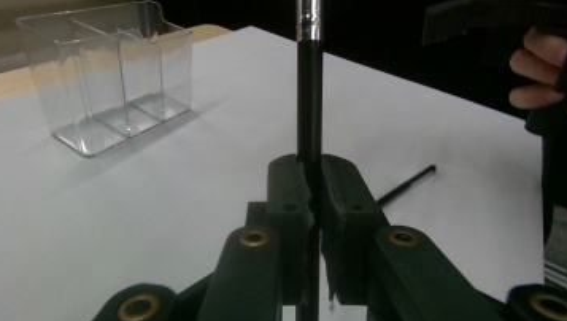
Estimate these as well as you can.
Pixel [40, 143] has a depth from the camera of 0.293 m.
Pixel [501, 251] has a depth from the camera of 0.280 m.
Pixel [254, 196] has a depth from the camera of 0.285 m.
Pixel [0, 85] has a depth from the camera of 0.395 m.
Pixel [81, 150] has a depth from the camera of 0.286 m.
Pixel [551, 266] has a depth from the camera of 1.051 m.
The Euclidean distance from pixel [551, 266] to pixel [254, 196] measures 1.172 m.
